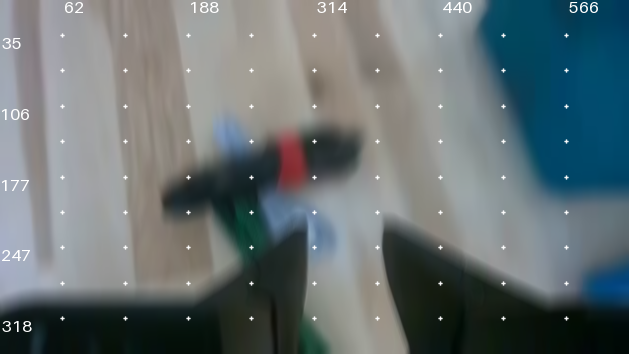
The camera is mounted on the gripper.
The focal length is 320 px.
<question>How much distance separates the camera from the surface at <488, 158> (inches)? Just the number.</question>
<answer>10.0</answer>
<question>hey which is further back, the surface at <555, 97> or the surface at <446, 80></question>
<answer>surface at <446, 80></answer>
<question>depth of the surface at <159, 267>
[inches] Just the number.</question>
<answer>7.9</answer>
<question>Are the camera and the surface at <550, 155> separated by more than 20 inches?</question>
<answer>No</answer>
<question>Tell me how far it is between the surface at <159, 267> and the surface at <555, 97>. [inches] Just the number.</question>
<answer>11.3</answer>
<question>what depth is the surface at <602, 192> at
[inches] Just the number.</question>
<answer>8.5</answer>
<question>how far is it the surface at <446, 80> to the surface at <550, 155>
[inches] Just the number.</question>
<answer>3.8</answer>
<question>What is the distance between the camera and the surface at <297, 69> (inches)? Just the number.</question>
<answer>9.8</answer>
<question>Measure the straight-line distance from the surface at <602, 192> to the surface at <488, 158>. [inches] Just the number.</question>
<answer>2.9</answer>
